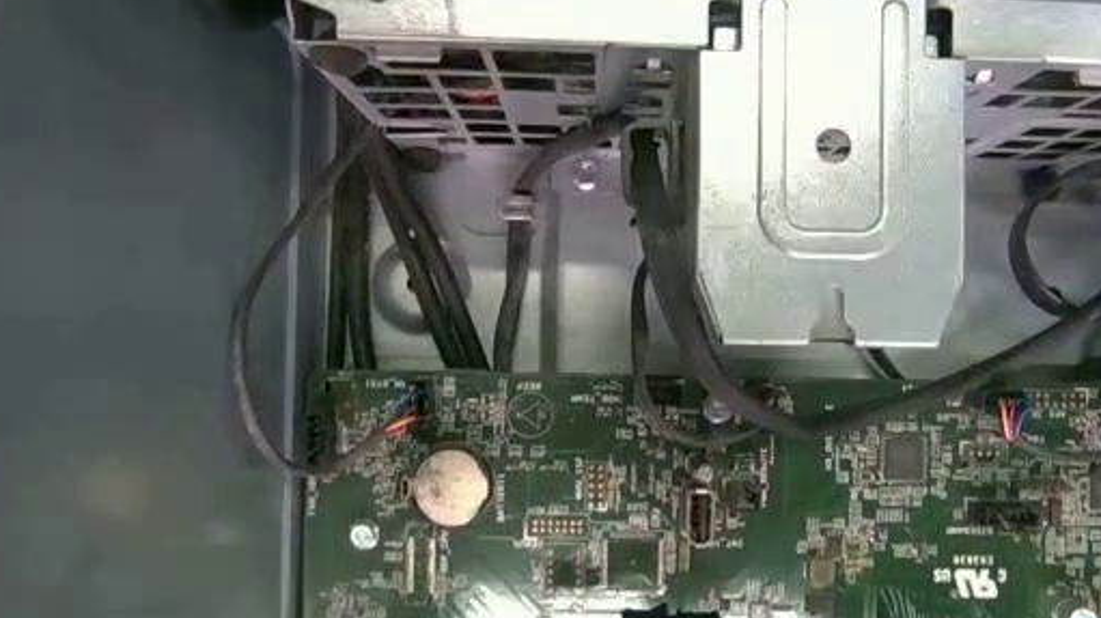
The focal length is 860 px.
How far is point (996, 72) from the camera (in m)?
0.165
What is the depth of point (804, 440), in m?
0.236
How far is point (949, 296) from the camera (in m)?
0.154
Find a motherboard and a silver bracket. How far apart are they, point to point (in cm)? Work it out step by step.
Motherboard: pixel (1043, 595), depth ≈ 23.8 cm
Silver bracket: pixel (832, 110), depth ≈ 15.4 cm
Offset across the image ≈ 14.1 cm
Depth offset = 23.8 - 15.4 = 8.4 cm
Straight-line distance = √(offset across the image² + depth offset²) = √(14.1² + 8.4²) = 16.4 cm
